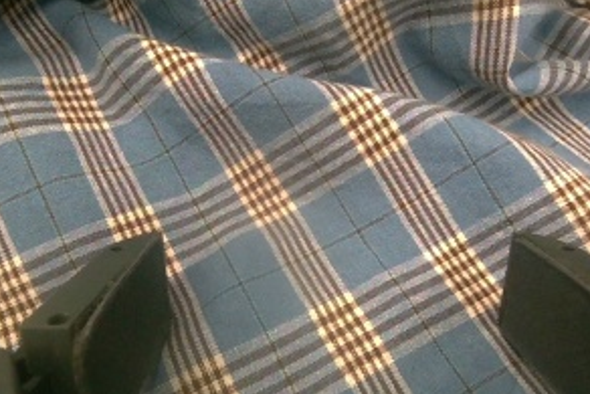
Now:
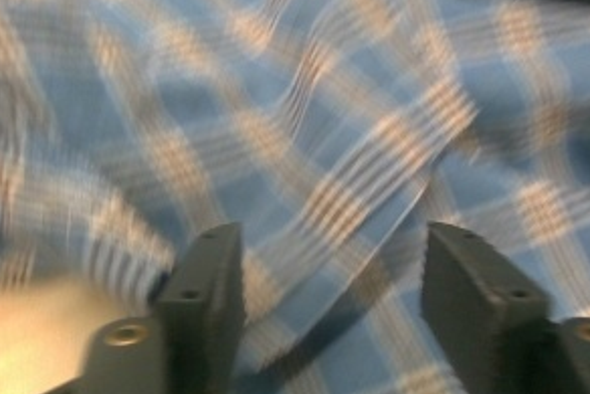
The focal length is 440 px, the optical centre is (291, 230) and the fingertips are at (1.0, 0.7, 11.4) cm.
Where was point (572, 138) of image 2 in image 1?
[399, 27]
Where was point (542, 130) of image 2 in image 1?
[359, 22]
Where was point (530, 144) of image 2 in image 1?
[347, 42]
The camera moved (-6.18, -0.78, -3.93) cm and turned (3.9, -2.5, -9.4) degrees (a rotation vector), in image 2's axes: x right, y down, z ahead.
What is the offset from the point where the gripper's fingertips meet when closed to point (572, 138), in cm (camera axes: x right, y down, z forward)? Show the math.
Match in image 1: (399, 27)
Lens distortion: small
Corrected for the turn = (399, 27) rotated by (-3.9, 2.5, 9.4) degrees = (445, 81)
Shift in x = 445 - 572 = -127 px
Pixels from centre = 445 - 291 = 154 px
Depth = (focal length * move right - pixels from centre * move ahead) / shift = (440 * (-6.18) - 154 * (-3.93)) / (-127) = (-2719.2 - (-605.22)) / (-127) = -2113.98 / (-127) = 16.6 cm
Right of the camera = (x - centre x) * depth / focal length = (572 - 291) * 16.6 / 440 = 10.6 cm
Down from the camera = (y - centre y) * depth / focal length = (138 - 230) * 16.6 / 440 = -3.5 cm
Offset = (right, down, depth) - fingertips = (10.6, -3.5, 16.6) - (1.0, 0.7, 11.4) = (9.6, -4.2, 5.2) cm
Would the fingertips close on that exact spot? no
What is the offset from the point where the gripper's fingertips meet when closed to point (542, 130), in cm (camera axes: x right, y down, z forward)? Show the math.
Match in image 1: (359, 22)
Lens distortion: small
Corrected for the turn = (359, 22) rotated by (-3.9, 2.5, 9.4) degrees = (407, 71)
Shift in x = 407 - 542 = -135 px
Pixels from centre = 407 - 291 = 116 px
Depth = (focal length * move right - pixels from centre * move ahead) / shift = (440 * (-6.18) - 116 * (-3.93)) / (-135) = (-2719.2 - (-455.88)) / (-135) = -2263.32 / (-135) = 16.8 cm
Right of the camera = (x - centre x) * depth / focal length = (542 - 291) * 16.8 / 440 = 9.6 cm
Down from the camera = (y - centre y) * depth / focal length = (130 - 230) * 16.8 / 440 = -3.8 cm
Offset = (right, down, depth) - fingertips = (9.6, -3.8, 16.8) - (1.0, 0.7, 11.4) = (8.6, -4.5, 5.4) cm
Would the fingertips close on that exact spot? no
